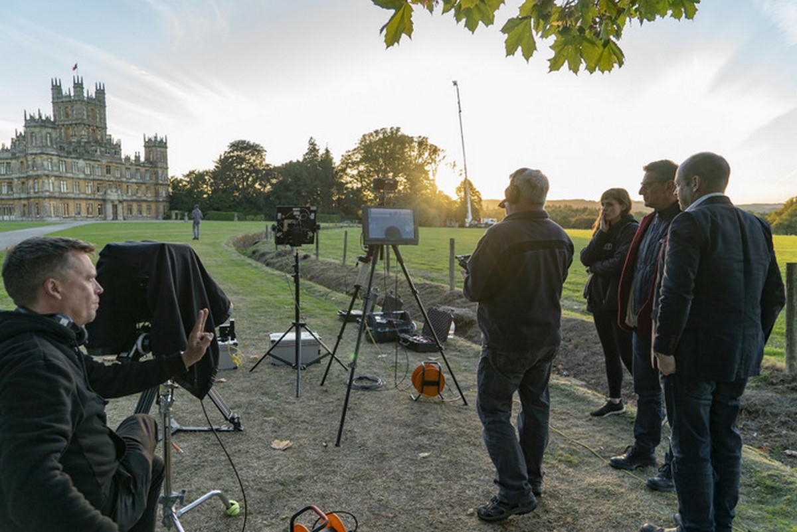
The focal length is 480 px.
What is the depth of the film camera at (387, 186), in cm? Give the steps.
Opposite edges: (372, 183), (397, 186)
Actual size ≈ 27.9 cm
Size in the image = √((397 − 372)² + (186 − 183)²) = 25 px
Depth = focal length × actual size ÷ size in the image = 480 × 27.9 ÷ 25 = 535.7 cm
